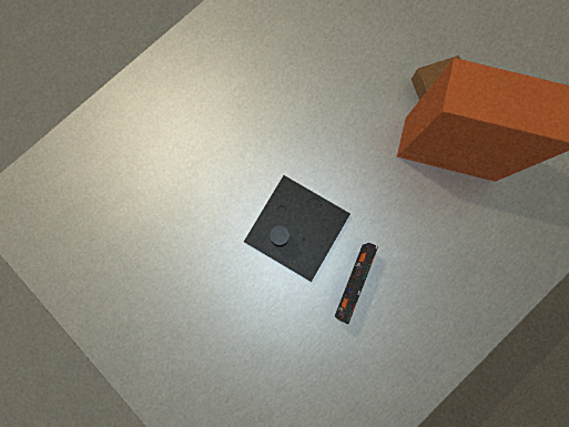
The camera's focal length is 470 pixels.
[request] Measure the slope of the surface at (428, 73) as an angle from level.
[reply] about 1 degree
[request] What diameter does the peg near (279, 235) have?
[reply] about 1.0 inches
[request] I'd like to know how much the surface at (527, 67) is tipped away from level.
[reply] about 0 degrees
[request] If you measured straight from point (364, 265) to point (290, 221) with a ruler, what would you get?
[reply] about 4.6 inches
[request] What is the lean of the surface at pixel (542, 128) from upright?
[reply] about 90 degrees
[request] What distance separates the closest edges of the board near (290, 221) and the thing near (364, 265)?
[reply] about 1.4 inches
